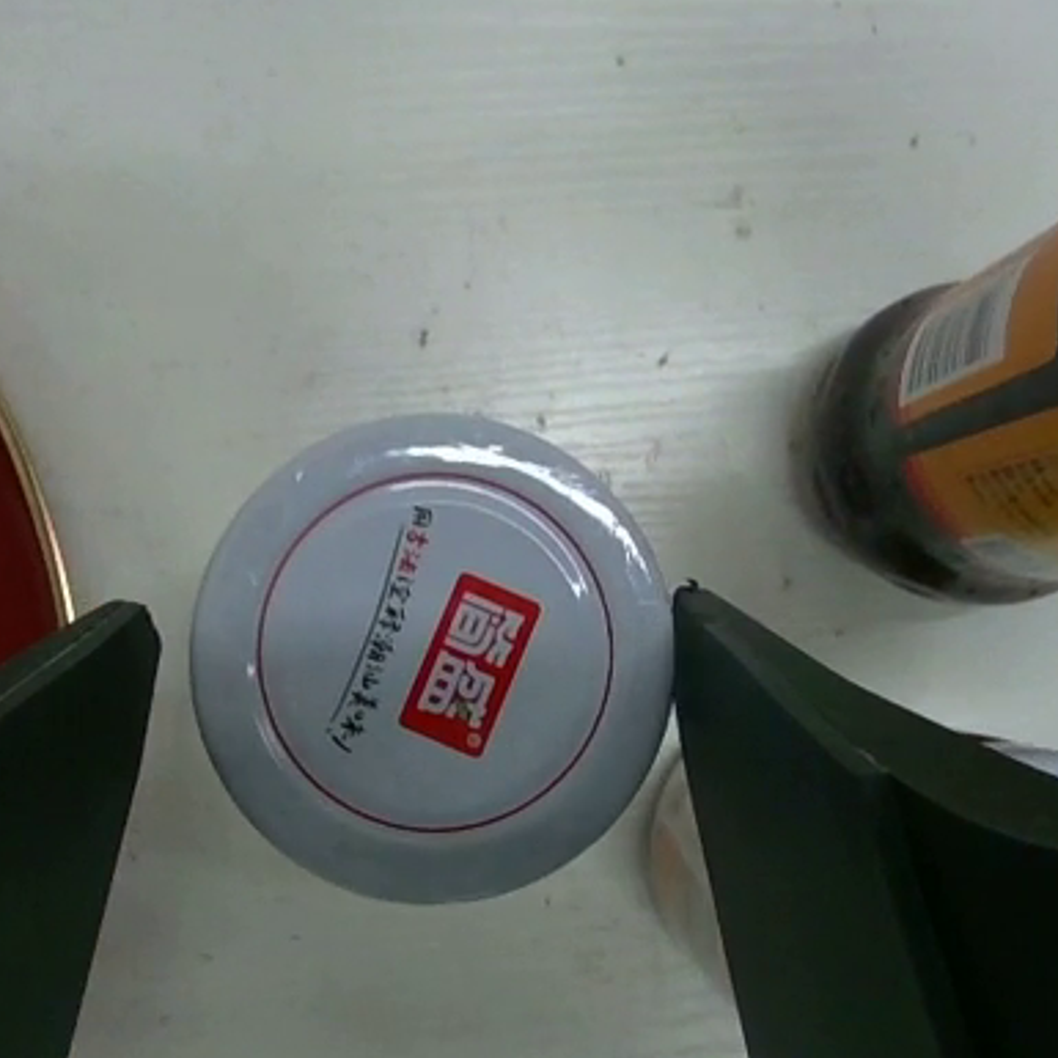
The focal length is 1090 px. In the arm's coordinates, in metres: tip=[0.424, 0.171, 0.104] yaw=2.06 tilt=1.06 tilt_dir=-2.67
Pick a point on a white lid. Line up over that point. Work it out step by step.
White lid: pixel (430, 644)
Where the gripper would land: (408, 622)
Error right in the image ≈ 0.003 m
Error up in the image ≈ -0.004 m
Image right, in the arm's axes = (cos(yaw), sin(yaw)) = (cos(2.06), sin(2.06)) = (-0.470, 0.883)
Image up, in the arm's axes = (-sin(yaw), cos(yaw)) = (-0.883, -0.470)
Move = error right × image right + error up × image up = 0.003 × (-0.470, 0.883) + (-0.004) × (-0.883, -0.470) = (0.002, 0.005) m
New position = tip + move = (0.424, 0.171) + (0.002, 0.005) = (0.426, 0.176) m
Length of the move = √(0.002² + 0.005²) = 0.005 m
Lined up before moving (within 0.02 m)? 0.005 < 0.02, so yes
